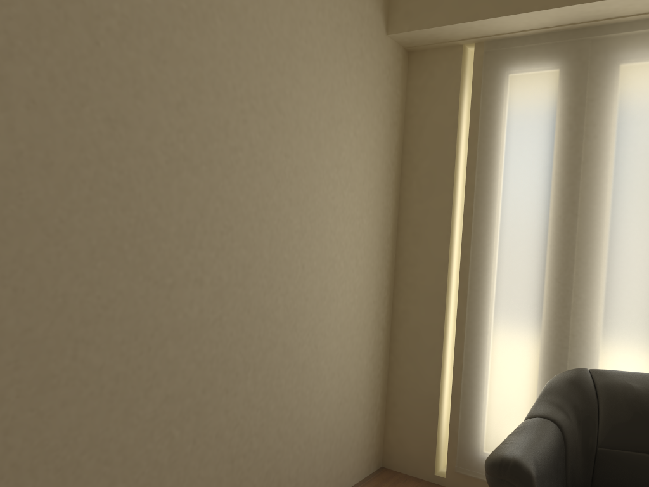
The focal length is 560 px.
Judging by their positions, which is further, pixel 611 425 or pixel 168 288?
pixel 611 425

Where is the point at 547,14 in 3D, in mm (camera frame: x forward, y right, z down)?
(2806, 1115, -1144)

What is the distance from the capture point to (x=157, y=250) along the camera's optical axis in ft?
6.42

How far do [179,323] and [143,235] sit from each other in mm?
366

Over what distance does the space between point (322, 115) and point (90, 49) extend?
4.14 feet

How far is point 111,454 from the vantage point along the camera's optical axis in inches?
72.9

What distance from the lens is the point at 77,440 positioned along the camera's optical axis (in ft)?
5.72

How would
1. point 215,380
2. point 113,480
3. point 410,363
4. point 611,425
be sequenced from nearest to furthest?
point 113,480 < point 215,380 < point 611,425 < point 410,363

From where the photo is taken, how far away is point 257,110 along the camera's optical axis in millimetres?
2347

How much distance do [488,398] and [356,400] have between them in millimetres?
739

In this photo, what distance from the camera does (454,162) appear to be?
3.31 metres

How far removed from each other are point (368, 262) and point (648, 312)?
1428mm

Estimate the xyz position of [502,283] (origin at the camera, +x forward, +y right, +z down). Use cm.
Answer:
(312, 99, 22)

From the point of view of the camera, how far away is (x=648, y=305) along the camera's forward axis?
2.73m

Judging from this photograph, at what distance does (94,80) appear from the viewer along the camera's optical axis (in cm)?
172

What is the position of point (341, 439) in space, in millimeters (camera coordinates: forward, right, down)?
(3098, 96, 1078)

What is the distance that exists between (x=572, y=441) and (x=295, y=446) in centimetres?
126

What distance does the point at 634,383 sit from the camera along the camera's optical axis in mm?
2497

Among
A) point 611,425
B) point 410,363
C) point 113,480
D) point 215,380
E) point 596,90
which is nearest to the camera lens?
point 113,480

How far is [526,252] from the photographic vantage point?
305cm

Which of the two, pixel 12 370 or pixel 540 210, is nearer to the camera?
pixel 12 370

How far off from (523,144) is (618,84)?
53cm

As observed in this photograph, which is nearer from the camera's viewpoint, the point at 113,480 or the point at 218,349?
the point at 113,480
